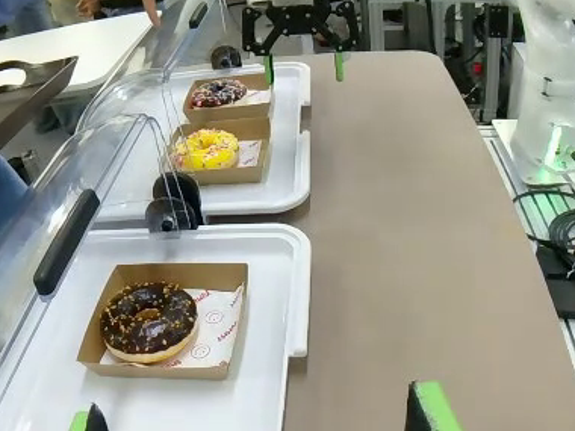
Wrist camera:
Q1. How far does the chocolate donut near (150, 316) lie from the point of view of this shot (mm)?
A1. ~499 mm.

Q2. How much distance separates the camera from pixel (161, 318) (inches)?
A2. ~19.5 in.

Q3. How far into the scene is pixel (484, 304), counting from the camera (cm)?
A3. ~52.0 cm.

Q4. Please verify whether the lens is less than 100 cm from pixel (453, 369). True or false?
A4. True.

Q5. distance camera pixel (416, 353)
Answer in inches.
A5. ~18.9 in.

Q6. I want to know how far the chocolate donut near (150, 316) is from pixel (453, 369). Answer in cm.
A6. ~28.3 cm.

